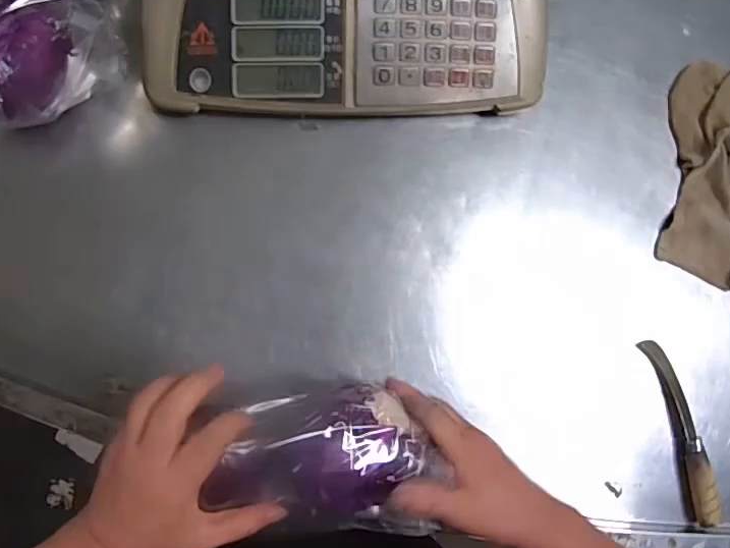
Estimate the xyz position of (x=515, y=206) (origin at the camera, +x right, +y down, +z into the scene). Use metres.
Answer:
(0.132, -0.056, 0.532)

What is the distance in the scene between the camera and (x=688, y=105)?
55.6 centimetres

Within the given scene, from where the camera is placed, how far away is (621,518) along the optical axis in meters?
0.51

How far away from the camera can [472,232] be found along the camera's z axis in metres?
0.52

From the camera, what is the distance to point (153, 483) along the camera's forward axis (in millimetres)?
343

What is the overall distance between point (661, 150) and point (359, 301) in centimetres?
33.2

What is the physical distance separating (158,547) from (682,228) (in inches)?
20.35

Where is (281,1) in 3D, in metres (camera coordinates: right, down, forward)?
(-0.064, -0.215, 0.459)

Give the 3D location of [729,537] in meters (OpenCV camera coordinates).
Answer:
(0.355, 0.261, 0.490)

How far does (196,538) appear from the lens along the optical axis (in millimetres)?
354

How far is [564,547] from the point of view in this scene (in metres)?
0.36

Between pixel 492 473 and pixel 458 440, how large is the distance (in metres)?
0.03

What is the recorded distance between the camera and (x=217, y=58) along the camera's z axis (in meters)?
0.47

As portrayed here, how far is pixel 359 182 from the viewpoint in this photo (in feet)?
1.69

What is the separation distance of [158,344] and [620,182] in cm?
43.4

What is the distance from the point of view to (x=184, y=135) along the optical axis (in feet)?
1.66
